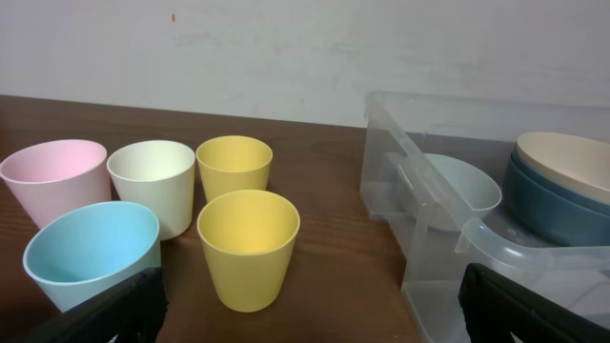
What's the left-right separation from the fingertips to the pale white cup @ (151, 165)?

For the pale white cup @ (151, 165): 164 mm to the left.

For alignment with the yellow cup @ (249, 220), is a left correction of the hand required? True or false?

true

Under 500 mm from my fingertips to the blue bowl @ (575, 227)? True or false?

true

How far off are the gripper fingertips from the container @ (467, 129)?

About 382 mm.

By how much should the gripper move forward to bring its tips level with the pale white cup @ (151, 165)?

Approximately 223 mm.

